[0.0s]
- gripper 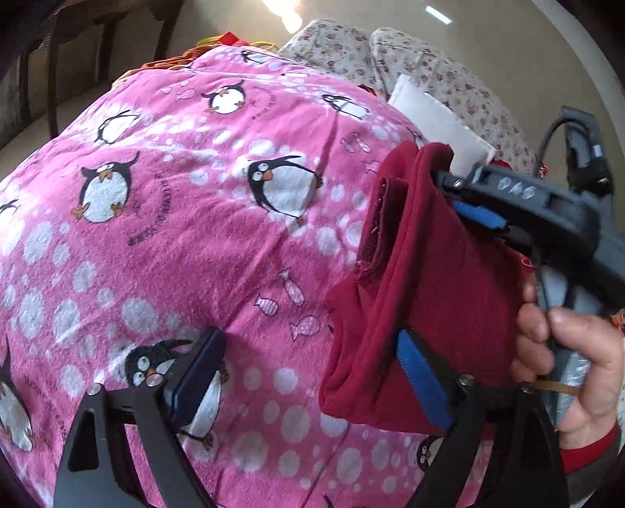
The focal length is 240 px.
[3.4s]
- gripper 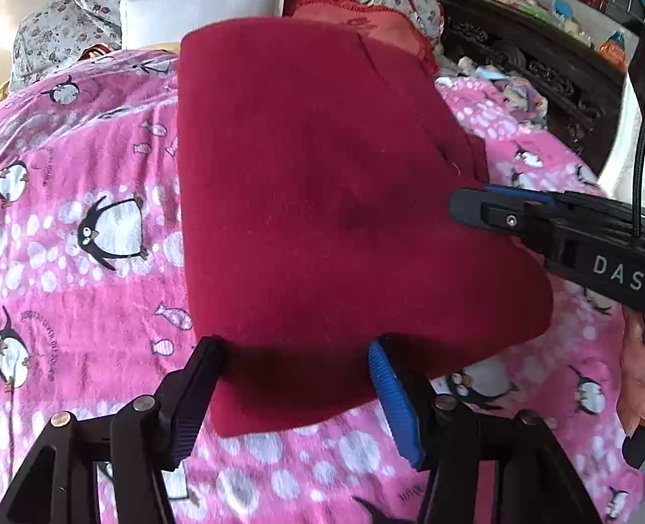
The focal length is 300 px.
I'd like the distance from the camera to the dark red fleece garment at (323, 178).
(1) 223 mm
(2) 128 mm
2
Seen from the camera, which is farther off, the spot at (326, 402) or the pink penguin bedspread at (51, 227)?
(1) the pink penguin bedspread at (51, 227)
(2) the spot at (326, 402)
1
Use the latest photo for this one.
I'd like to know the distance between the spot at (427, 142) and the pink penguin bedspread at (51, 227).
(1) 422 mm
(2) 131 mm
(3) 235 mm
3
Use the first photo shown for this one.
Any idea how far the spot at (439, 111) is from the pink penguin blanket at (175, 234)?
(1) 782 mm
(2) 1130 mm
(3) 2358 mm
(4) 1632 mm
1
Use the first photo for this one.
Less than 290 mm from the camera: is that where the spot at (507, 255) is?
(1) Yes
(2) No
1
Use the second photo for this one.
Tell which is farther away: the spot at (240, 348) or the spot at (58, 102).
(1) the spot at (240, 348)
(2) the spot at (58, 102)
2
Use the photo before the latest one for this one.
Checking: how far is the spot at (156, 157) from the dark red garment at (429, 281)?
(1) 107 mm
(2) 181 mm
2
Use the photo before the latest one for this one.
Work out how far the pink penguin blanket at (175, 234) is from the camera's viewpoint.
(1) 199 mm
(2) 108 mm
2
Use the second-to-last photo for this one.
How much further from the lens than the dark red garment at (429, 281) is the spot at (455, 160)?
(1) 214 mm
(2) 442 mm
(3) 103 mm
2
